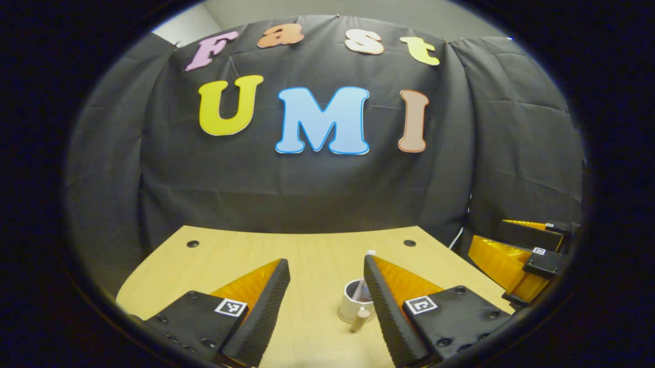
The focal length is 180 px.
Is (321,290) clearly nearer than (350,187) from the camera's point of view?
Yes

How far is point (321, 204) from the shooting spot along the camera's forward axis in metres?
0.73

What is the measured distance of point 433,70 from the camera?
527 mm

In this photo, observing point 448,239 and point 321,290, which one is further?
point 448,239

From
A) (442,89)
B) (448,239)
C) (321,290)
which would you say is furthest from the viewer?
(448,239)

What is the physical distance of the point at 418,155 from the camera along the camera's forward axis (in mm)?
731

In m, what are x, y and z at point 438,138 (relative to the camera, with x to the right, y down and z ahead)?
(0.483, -0.230, 0.636)

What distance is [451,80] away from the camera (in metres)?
0.50

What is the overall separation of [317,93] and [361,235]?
713 mm

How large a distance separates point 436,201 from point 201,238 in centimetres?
111.2

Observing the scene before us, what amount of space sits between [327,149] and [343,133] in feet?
0.31

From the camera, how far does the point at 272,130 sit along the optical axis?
65.3 cm

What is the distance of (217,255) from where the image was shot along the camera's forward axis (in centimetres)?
49.9

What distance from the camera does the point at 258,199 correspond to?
0.70 m

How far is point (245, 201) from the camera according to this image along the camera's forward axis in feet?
2.28

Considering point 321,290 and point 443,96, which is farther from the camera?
point 443,96

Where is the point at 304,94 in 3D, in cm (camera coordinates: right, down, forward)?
(-9.4, -41.2, 62.6)

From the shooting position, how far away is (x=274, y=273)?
4.16 inches

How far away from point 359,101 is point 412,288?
2.447 feet

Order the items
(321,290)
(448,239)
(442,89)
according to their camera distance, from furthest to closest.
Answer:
(448,239)
(442,89)
(321,290)

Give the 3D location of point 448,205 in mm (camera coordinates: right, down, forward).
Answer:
(636, 122, 759)

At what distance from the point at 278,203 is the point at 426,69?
0.98m

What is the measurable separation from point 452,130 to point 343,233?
726 millimetres
